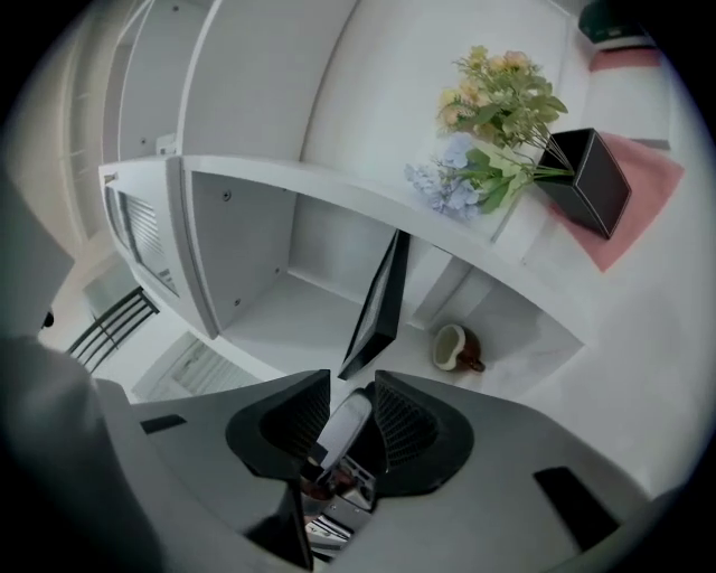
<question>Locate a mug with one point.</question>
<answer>(x=457, y=347)</answer>
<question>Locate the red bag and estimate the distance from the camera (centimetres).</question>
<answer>no red bag in view</answer>
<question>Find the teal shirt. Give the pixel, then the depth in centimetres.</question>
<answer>not found</answer>
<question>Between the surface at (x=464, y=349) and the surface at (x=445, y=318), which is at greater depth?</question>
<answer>surface at (x=445, y=318)</answer>
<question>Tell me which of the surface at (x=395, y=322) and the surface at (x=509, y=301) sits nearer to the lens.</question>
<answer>surface at (x=395, y=322)</answer>
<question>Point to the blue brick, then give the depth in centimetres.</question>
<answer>no blue brick in view</answer>
